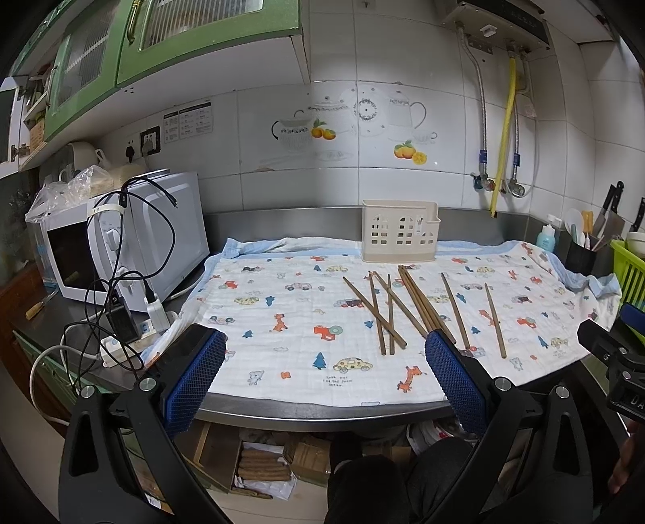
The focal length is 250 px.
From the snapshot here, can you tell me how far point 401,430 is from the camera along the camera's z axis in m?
0.696

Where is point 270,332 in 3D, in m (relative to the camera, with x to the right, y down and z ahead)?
(-0.087, 0.114, 0.378)

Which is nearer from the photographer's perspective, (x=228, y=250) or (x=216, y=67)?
(x=216, y=67)

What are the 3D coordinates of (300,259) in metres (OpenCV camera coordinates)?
(-0.061, -0.003, 0.628)

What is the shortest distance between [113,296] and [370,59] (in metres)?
0.791

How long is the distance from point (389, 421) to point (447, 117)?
745 mm

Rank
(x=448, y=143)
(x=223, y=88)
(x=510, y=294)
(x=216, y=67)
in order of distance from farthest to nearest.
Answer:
1. (x=448, y=143)
2. (x=223, y=88)
3. (x=510, y=294)
4. (x=216, y=67)

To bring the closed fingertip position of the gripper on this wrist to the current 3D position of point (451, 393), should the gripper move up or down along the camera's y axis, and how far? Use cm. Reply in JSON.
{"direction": "down", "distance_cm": 1.8}

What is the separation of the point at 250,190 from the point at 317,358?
0.517 meters

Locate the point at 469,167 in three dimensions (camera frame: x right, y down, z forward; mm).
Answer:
(441, -285, 630)

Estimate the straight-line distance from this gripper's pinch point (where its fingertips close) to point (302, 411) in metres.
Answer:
0.187

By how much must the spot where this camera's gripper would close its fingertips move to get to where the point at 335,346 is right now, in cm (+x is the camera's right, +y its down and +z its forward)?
(1.6, 9.0, 21.7)

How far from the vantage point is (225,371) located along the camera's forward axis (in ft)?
0.977

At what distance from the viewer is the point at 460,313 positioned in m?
0.397

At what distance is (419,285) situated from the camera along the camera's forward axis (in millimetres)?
490

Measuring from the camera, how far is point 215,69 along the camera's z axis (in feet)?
1.171

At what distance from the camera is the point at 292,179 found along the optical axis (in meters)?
0.655

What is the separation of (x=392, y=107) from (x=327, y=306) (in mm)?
547

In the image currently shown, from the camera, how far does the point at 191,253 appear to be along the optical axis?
1.828ft

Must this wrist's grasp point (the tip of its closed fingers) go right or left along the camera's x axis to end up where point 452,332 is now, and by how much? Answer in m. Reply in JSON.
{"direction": "right", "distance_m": 0.207}

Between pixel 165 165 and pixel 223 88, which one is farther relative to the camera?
pixel 165 165

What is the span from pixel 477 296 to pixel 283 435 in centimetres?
77.4

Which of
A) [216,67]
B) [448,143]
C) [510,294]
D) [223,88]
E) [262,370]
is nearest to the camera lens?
[262,370]

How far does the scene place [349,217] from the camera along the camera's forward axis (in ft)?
2.199

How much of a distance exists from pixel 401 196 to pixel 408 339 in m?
0.452

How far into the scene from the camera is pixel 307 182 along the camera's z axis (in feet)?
2.165
